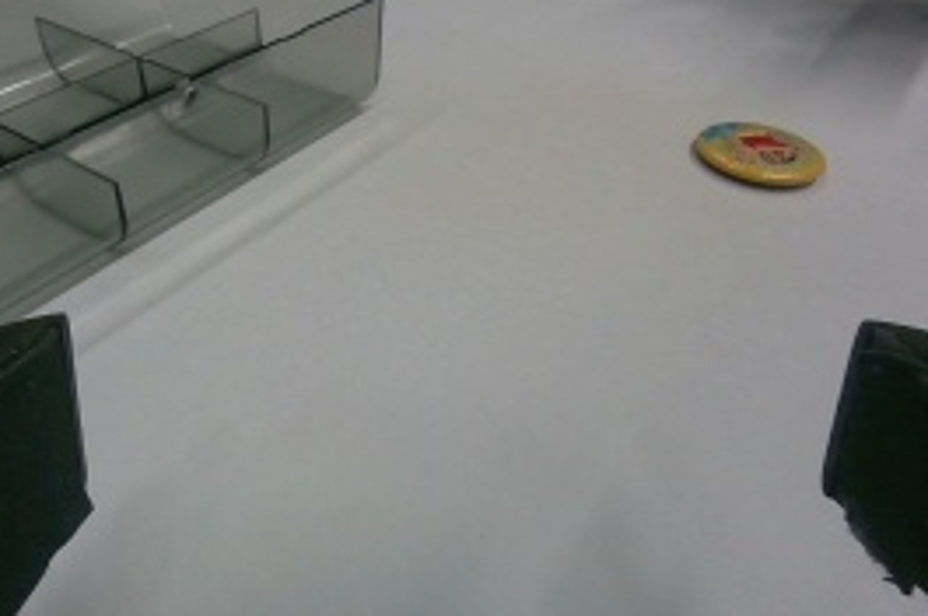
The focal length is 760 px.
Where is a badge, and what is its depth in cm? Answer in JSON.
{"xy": [761, 155], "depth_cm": 26.5}
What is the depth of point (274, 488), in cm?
16.7
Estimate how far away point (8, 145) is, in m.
0.235
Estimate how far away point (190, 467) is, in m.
0.171
